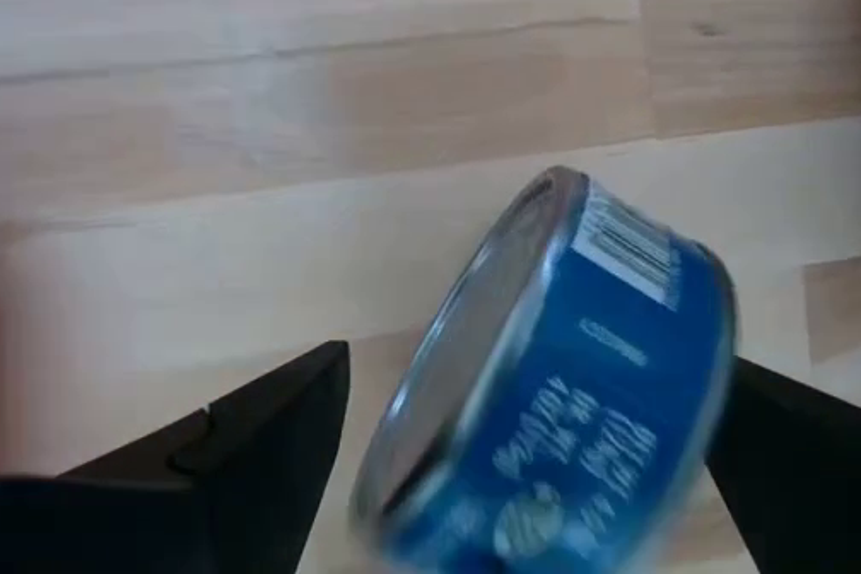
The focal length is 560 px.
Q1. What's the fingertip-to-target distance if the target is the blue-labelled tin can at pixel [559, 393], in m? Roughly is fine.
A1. 0.03 m

